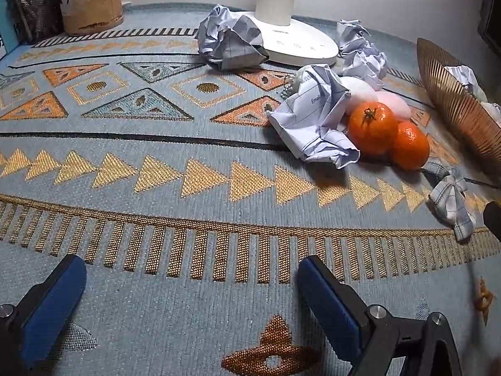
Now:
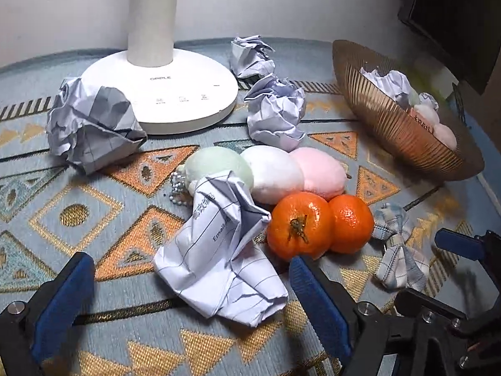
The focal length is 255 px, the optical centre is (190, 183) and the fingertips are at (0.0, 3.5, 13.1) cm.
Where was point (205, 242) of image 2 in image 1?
[306, 99]
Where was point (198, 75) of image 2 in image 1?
[309, 36]
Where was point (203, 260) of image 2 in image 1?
[302, 113]
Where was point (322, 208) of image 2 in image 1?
[388, 113]
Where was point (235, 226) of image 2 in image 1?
[327, 98]
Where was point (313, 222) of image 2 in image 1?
[380, 116]
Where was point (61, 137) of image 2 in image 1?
[207, 42]
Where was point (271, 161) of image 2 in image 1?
[356, 83]
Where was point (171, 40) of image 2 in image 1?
[291, 10]
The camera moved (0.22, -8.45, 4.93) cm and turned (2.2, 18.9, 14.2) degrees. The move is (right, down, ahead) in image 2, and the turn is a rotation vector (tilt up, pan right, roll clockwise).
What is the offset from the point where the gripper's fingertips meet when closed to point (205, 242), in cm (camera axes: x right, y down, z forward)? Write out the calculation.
Same point in image 1: (306, 99)
Lens distortion: too large to triangulate
Estimated depth ≈ 11.1 cm
Right of the camera = (x - centre x) × depth / focal length = (205 - 190) × 11.1 / 255 = 0.7 cm
Down from the camera = (y - centre y) × depth / focal length = (242 - 183) × 11.1 / 255 = 2.6 cm
From the fingertips = (right, down, depth) - fingertips = (0.7, 2.6, 11.1) - (0.0, 3.5, 13.1) = (0.7, -0.9, -2.0) cm
Between the fingers? maybe
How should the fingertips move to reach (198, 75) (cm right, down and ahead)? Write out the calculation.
Same point in image 1: (309, 36)
Lens distortion: too large to triangulate
Estimated depth ≈ 24.0 cm
Right of the camera ≈ 0.8 cm
Down from the camera ≈ -10.9 cm
From the fingertips = (right, down, depth) - fingertips = (0.8, -10.9, 24.0) - (0.0, 3.5, 13.1) = (0.8, -14.4, 10.9) cm
Between the fingers? no
